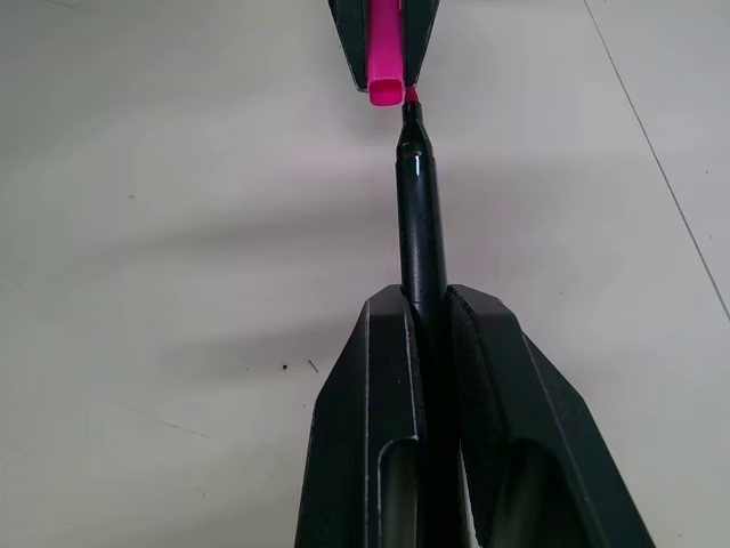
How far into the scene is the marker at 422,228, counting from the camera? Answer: 95 mm from the camera.
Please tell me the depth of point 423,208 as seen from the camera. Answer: Approximately 97 mm.
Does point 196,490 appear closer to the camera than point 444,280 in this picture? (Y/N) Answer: N.
